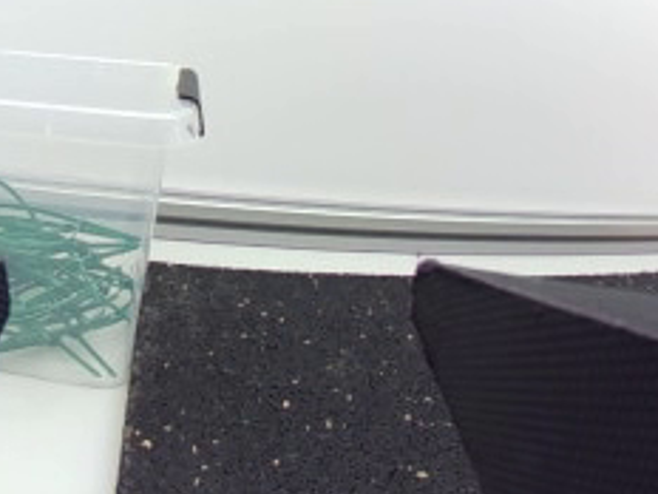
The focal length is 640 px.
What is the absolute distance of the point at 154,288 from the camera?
0.48 metres

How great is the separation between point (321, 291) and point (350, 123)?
0.654 ft

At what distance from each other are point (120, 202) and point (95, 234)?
0.02m

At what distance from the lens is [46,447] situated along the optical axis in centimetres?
31.1

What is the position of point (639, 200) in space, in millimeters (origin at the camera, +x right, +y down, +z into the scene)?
(405, -41, 769)

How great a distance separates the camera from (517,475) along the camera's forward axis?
0.278 feet

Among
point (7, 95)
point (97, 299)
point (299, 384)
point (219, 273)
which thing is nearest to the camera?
point (97, 299)

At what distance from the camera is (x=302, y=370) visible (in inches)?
16.21

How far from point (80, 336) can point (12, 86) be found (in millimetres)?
207

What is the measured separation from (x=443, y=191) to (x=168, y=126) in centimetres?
44.7

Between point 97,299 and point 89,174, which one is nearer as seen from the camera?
point 89,174

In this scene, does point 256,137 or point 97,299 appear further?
point 256,137

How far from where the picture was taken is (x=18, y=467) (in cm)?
29.1

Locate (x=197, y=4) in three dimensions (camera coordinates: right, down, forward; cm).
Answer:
(-12.0, -22.4, 55.6)

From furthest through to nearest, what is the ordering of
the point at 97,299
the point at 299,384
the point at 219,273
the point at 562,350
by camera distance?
the point at 219,273 → the point at 299,384 → the point at 97,299 → the point at 562,350

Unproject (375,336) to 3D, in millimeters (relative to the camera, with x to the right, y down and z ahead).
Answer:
(35, 65, 467)

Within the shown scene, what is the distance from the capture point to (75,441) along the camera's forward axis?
0.32m

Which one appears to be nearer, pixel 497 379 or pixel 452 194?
pixel 497 379

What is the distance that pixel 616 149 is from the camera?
0.73m

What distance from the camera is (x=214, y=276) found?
0.52 m

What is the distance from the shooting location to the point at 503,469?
0.291 feet

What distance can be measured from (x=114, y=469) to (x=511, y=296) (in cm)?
28.1

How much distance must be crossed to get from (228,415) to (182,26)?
37.5 centimetres
